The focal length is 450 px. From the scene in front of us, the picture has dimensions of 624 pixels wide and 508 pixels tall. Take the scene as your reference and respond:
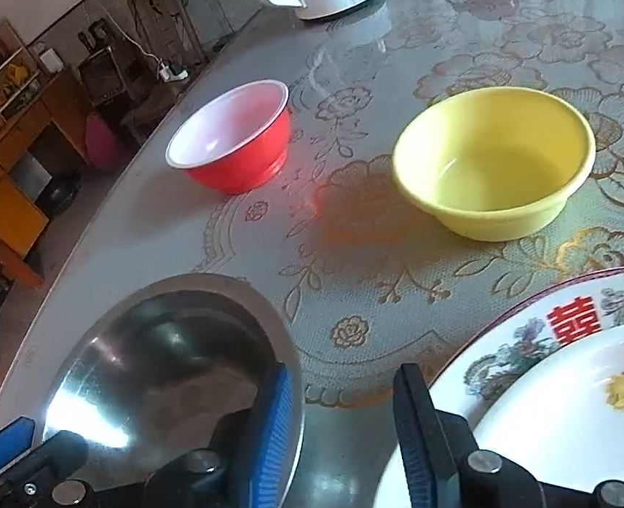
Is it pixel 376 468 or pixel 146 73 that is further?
pixel 146 73

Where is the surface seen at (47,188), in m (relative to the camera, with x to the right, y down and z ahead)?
(-1.904, -0.467, 2.792)

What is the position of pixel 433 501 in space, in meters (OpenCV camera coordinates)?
(0.022, 0.045, 0.071)

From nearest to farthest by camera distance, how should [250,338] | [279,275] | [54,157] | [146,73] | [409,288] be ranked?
[250,338] → [409,288] → [279,275] → [146,73] → [54,157]

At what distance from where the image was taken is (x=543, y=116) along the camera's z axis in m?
0.24

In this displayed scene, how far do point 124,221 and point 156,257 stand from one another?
0.10 m

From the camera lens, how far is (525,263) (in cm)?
22.0

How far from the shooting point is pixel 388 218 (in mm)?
283

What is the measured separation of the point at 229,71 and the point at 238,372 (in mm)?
487

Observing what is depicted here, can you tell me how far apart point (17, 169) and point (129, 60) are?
45.78 inches

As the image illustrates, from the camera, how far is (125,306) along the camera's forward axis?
0.25 meters

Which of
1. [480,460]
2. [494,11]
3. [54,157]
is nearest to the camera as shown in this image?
[480,460]

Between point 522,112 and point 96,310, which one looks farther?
point 96,310

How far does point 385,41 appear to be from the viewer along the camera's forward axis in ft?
1.51

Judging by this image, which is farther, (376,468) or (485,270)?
(485,270)

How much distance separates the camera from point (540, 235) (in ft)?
0.74

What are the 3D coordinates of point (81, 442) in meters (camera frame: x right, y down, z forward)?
(-0.109, 0.087, 0.176)

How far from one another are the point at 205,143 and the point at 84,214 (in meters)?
2.48

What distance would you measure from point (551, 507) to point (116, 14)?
270.8cm

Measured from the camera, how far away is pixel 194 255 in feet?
1.13

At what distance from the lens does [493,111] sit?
262 millimetres

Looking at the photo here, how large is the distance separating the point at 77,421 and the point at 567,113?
340mm

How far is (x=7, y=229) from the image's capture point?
86.71 inches
